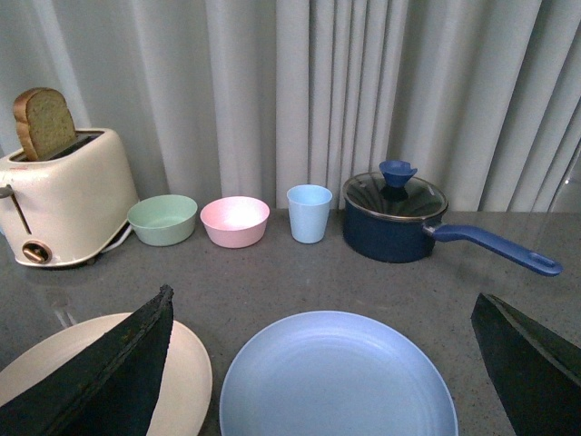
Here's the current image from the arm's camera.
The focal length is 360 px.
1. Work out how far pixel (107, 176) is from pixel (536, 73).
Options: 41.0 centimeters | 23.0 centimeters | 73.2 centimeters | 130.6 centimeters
73.2 centimeters
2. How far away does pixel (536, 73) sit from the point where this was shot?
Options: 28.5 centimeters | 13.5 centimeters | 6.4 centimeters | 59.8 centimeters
59.8 centimeters
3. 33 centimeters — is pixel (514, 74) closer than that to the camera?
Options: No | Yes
No
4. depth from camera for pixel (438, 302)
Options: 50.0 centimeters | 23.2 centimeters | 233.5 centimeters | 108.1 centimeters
50.0 centimeters
